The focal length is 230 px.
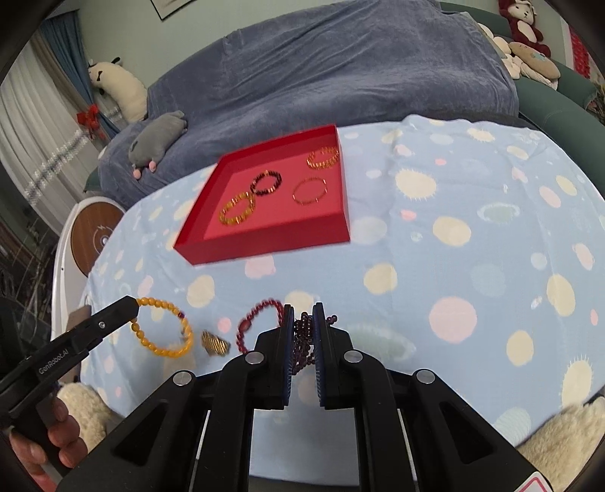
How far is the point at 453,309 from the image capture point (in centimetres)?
18.3

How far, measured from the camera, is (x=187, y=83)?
1.106 meters

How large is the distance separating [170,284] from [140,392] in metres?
0.179

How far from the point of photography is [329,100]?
2.550ft

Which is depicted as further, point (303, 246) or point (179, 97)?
point (179, 97)

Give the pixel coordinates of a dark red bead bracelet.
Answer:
[257,322]

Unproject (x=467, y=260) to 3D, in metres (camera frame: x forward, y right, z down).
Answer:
(0.205, 0.174, 0.006)

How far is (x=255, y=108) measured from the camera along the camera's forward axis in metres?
0.944

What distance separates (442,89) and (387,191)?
2.717 ft

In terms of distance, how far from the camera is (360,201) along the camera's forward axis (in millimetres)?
305

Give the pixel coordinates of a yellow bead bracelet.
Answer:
(163, 327)

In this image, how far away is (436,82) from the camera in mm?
657

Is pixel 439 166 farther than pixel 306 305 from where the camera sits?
Yes

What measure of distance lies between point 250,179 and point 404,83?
0.802 m

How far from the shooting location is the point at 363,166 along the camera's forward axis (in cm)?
35.1

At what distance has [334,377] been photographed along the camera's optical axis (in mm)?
71

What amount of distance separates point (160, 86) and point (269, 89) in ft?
3.044

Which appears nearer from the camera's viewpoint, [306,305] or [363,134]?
[306,305]

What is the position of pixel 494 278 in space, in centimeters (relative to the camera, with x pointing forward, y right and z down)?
(18.1, 19.5, 2.4)
